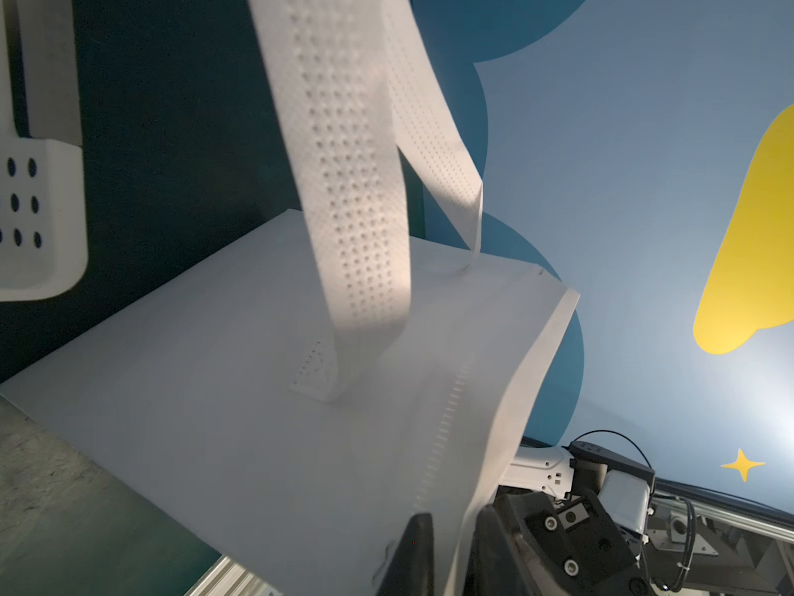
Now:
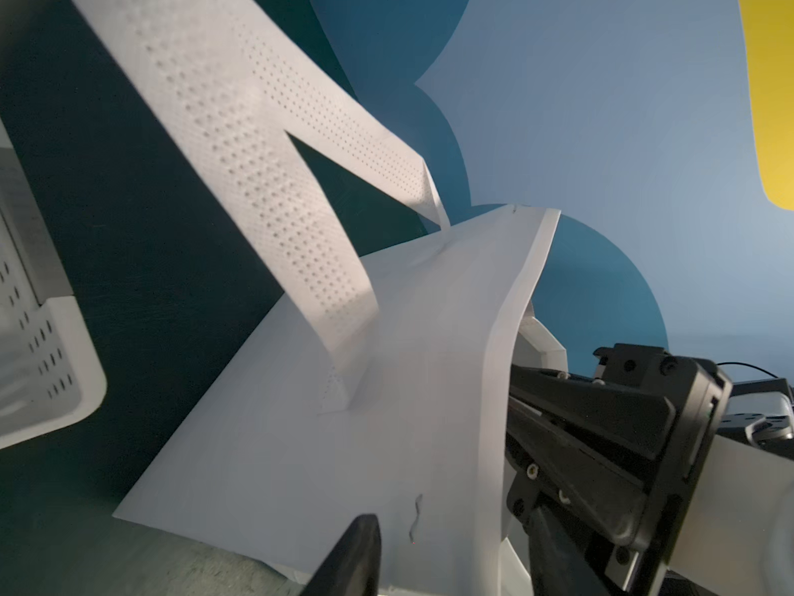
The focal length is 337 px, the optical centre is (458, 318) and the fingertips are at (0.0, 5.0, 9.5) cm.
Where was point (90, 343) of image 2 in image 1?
[82, 211]
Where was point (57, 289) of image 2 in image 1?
[66, 133]
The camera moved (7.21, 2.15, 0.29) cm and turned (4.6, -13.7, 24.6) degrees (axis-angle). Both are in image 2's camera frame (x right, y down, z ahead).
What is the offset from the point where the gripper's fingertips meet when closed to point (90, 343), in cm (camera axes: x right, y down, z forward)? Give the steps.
Same point in image 1: (82, 211)
Lens distortion: small
With the camera's turn undone = (82, 211) rotated by (-4.6, 13.7, -24.6) degrees = (224, 374)
Shift in x = 224 − 90 = 134 px
Pixels from centre = 224 − 458 = -234 px
Depth = (focal length × move right − pixels from centre × move ahead) / shift = (337 × 7.21 − (-234) × 0.29) / 134 = (2429.77 − (-67.86)) / 134 = 2497.63 / 134 = 18.6 cm
Right of the camera ≈ -20.4 cm
Down from the camera ≈ 1.2 cm
Offset = (right, down, depth) − fingertips = (-20.4, 1.2, 18.6) − (0.0, 5.0, 9.5) = (-20.4, -3.8, 9.1) cm
If I closed now, would that point be between the fingertips? no
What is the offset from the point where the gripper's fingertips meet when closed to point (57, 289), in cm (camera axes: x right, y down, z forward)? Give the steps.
Same point in image 1: (66, 133)
Lens distortion: small
With the camera's turn undone = (66, 133) rotated by (-4.6, 13.7, -24.6) degrees = (196, 323)
Shift in x = 196 − 57 = 139 px
Pixels from centre = 196 − 458 = -262 px
Depth = (focal length × move right − pixels from centre × move ahead) / shift = (337 × 7.21 − (-262) × 0.29) / 139 = (2429.77 − (-75.98)) / 139 = 2505.75 / 139 = 18.0 cm
Right of the camera = (x − centre x) × depth / focal length = (57 − 458) × 18.0 / 337 = -21.4 cm
Down from the camera = (y − centre y) × depth / focal length = (289 − 318) × 18.0 / 337 = -1.5 cm
Offset = (right, down, depth) − fingertips = (-21.4, -1.5, 18.0) − (0.0, 5.0, 9.5) = (-21.4, -6.5, 8.5) cm
If I closed now, would that point be between the fingertips? no
